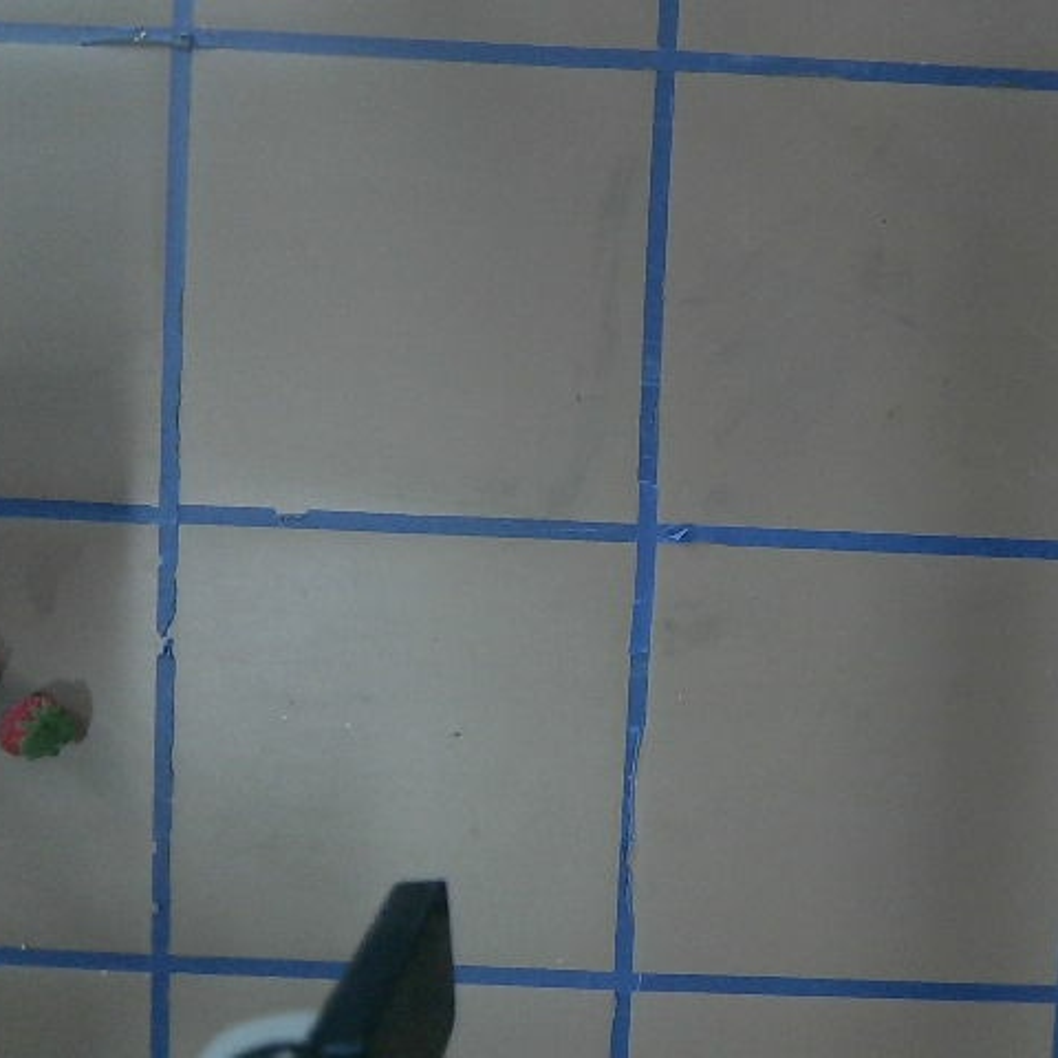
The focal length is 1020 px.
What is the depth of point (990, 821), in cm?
54.1
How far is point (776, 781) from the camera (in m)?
0.537
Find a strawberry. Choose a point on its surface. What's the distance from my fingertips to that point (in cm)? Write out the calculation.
Where the fingertips would meet: at (755, 900), depth ≈ 16.0 cm
Strawberry: at (36, 728), depth ≈ 50.1 cm
Ahead = object depth - fingertip depth = 50.1 - 16.0 = 34.1 cm
Right of the fingertips ≈ -32.7 cm
Down from the fingertips ≈ 3.9 cm
Straight-line distance = √(ahead² + right² + down²) = √(34.1² + (-32.7)² + 3.9²) = 47.4 cm
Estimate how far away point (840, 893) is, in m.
0.541
